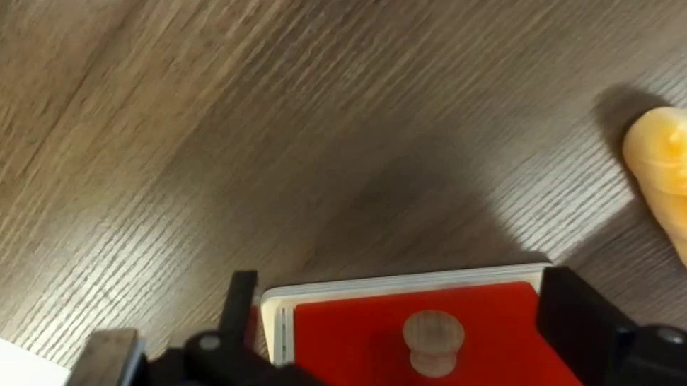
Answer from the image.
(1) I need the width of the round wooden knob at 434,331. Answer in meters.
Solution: 0.024 meters, roughly.
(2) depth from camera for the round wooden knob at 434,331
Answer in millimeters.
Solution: Roughly 223 millimeters.
